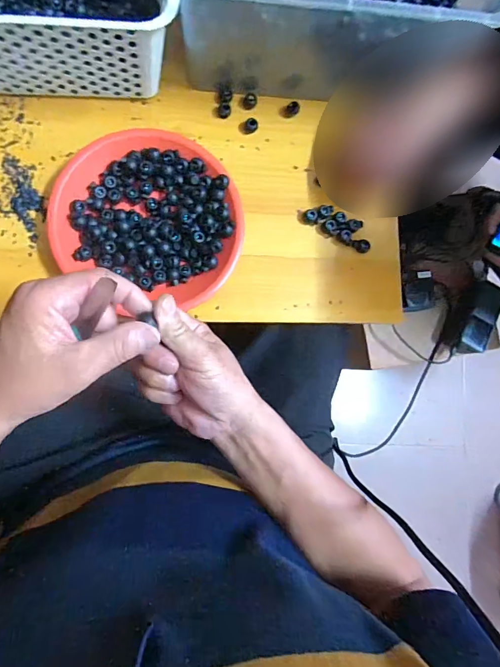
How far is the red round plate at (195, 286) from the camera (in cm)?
41.4
